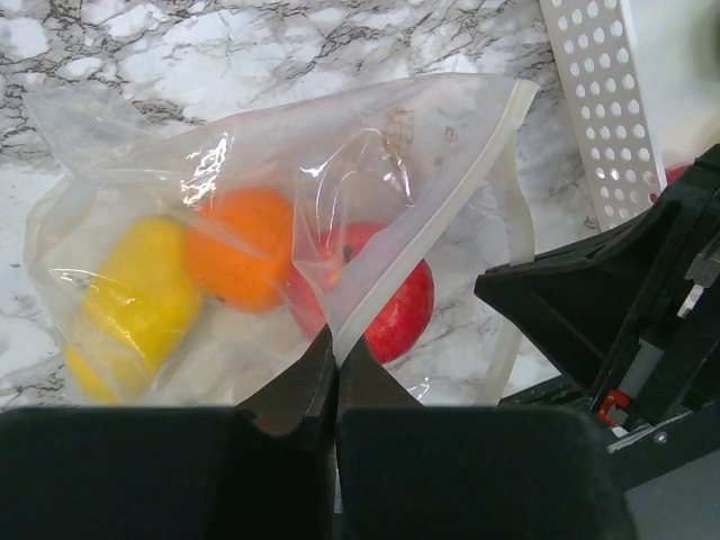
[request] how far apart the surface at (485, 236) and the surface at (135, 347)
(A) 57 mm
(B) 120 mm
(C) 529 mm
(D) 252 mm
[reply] (D)
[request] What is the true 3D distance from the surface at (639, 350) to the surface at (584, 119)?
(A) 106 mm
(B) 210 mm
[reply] (B)
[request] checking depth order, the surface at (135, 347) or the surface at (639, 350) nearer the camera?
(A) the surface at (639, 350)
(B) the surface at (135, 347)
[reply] (A)
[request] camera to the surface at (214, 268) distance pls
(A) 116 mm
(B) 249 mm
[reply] (B)
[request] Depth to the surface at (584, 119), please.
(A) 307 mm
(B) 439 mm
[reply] (A)
